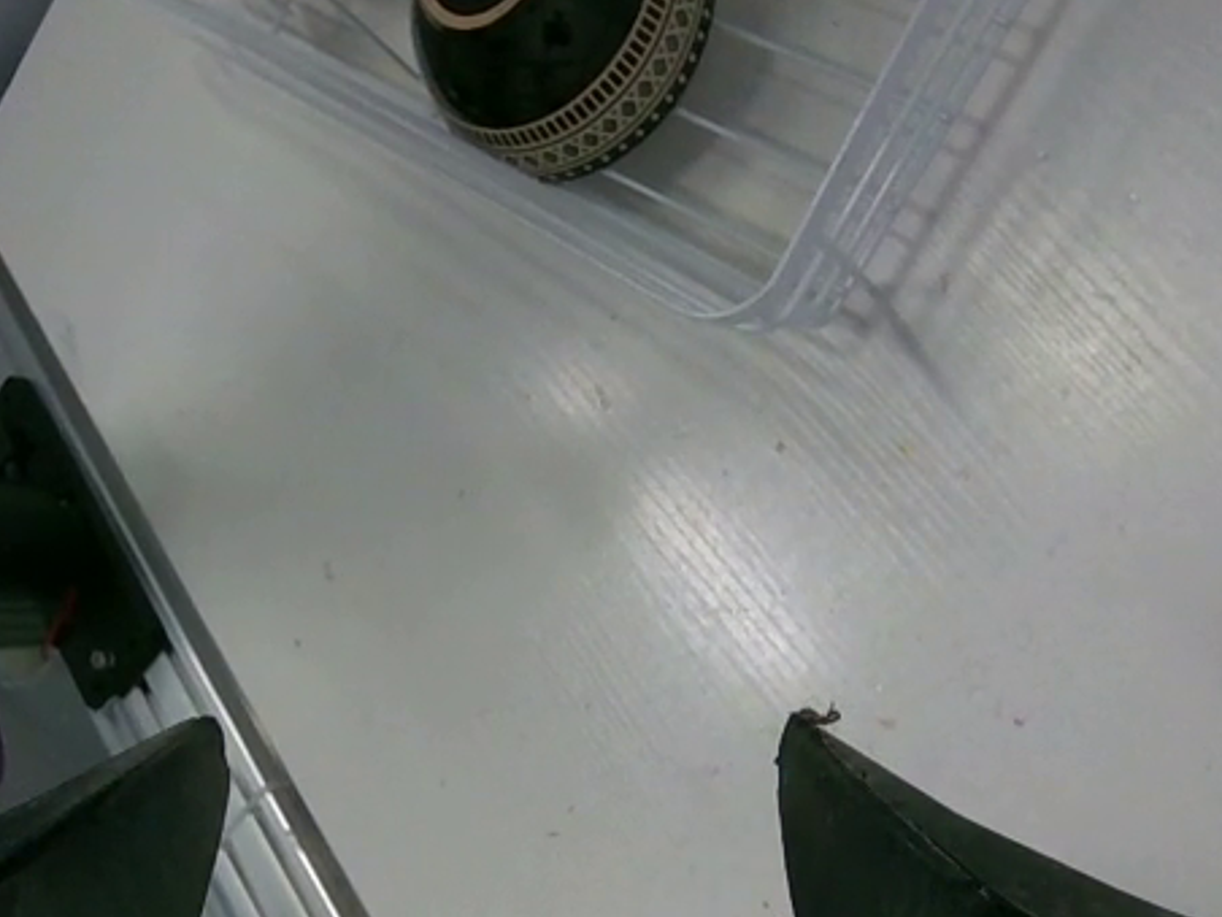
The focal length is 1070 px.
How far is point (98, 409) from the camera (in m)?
0.593
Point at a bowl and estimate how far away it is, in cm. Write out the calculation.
Location: (552, 66)
Opposite edges: (425, 75), (690, 75)
Apparent size = 690 - 425 = 265 px
True size: about 9.2 cm
Depth = focal length * true size / apparent size = 1070 * 9.2 / 265 = 37.1 cm
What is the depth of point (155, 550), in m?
0.565
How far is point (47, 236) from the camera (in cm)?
61.7
